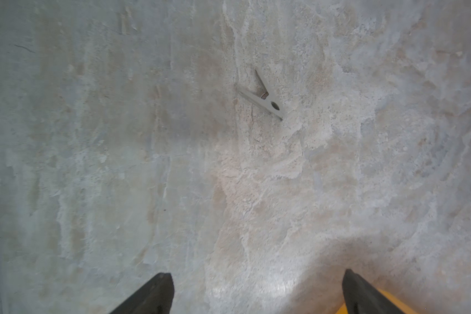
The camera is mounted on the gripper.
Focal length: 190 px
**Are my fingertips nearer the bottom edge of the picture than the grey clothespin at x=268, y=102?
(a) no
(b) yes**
(b)

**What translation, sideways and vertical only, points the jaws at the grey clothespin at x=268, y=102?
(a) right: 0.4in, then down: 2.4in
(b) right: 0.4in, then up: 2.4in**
(b)

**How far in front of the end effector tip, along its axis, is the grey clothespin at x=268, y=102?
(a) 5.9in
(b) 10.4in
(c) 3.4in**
(a)

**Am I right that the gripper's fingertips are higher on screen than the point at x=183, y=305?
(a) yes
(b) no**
(a)

